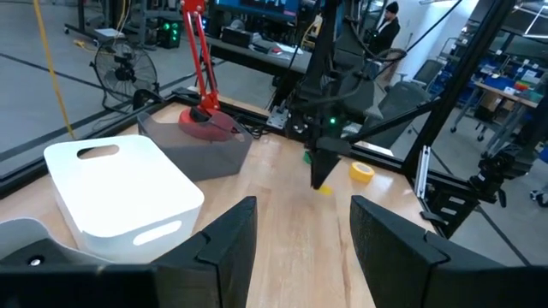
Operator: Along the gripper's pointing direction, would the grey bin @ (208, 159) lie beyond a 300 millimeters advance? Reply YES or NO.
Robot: YES
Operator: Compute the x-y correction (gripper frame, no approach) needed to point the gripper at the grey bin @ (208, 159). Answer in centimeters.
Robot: 13.6 centimeters left, 12.3 centimeters down
